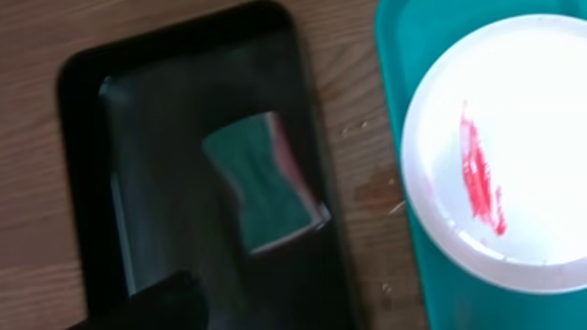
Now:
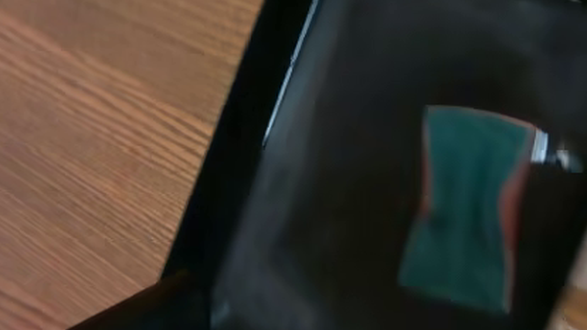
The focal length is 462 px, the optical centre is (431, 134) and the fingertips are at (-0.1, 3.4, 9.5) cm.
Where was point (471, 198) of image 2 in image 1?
[254, 174]
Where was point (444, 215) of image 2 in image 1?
[249, 195]
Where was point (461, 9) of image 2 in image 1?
[198, 79]
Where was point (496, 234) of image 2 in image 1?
[283, 182]
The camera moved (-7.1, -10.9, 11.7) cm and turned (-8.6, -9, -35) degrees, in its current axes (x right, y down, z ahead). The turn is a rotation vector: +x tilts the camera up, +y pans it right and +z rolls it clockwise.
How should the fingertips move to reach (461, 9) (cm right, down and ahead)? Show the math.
Same point in image 1: (198, 79)
Lens distortion: small
Corrected for the turn = (198, 79) rotated by (8.6, 9, 35) degrees = (362, -87)
Shift in x = 362 - 461 = -99 px
Pixels from centre = 362 - 431 = -69 px
Depth = (focal length * move right - pixels from centre * move ahead) / shift = (462 * (-7.1) - (-69) * 11.7) / (-99) = (-3280.2 - (-807.3)) / (-99) = -2472.9 / (-99) = 25.0 cm
Right of the camera = (x - centre x) * depth / focal length = (461 - 431) * 25.0 / 462 = 1.6 cm
Down from the camera = (y - centre y) * depth / focal length = (9 - 134) * 25.0 / 462 = -6.8 cm
From the fingertips = (right, down, depth) - fingertips = (1.6, -6.8, 25.0) - (-0.1, 3.4, 9.5) = (1.7, -10.2, 15.5) cm
Between the fingers? no
